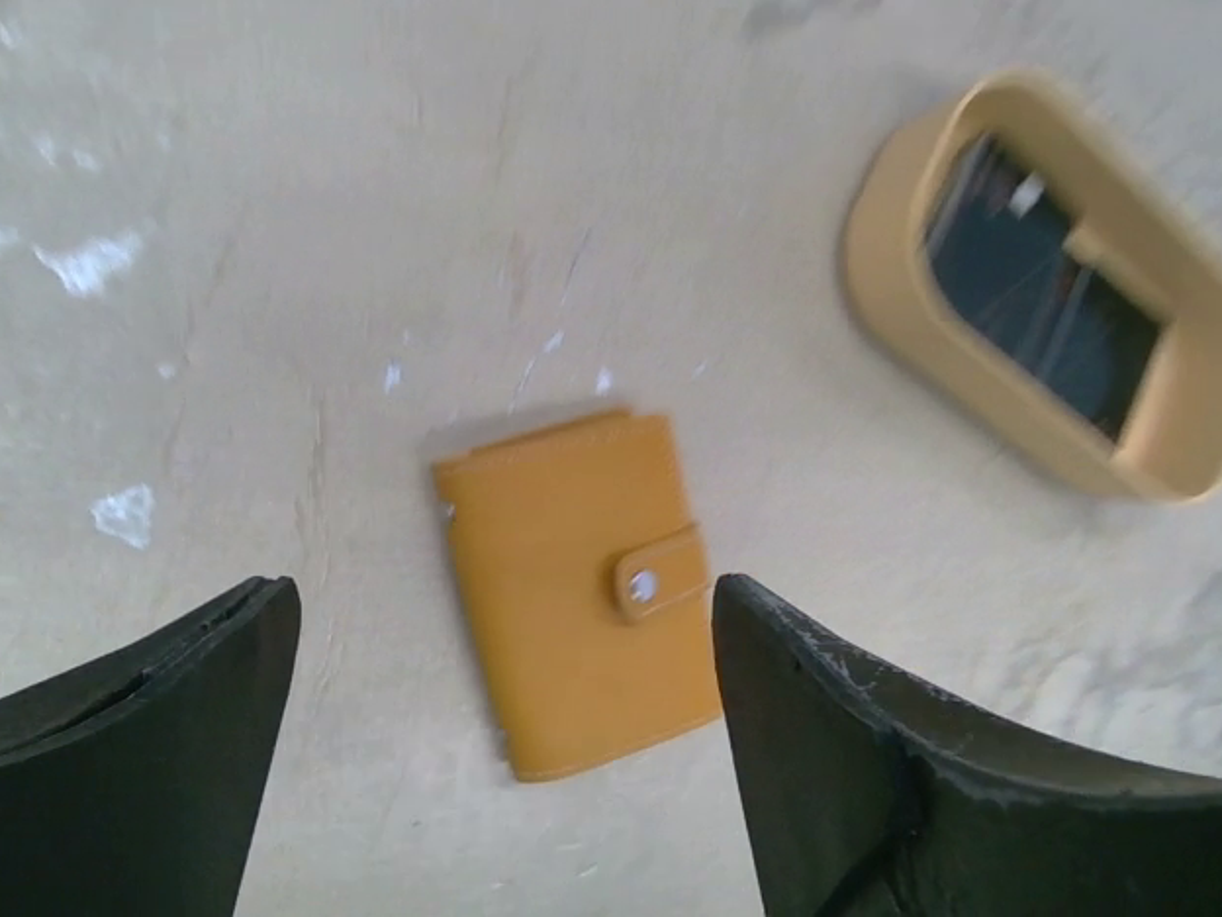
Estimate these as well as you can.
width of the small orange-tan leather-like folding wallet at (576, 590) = 7.9 cm
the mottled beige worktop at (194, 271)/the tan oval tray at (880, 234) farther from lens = The tan oval tray
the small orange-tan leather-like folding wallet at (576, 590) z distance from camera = 26.0 cm
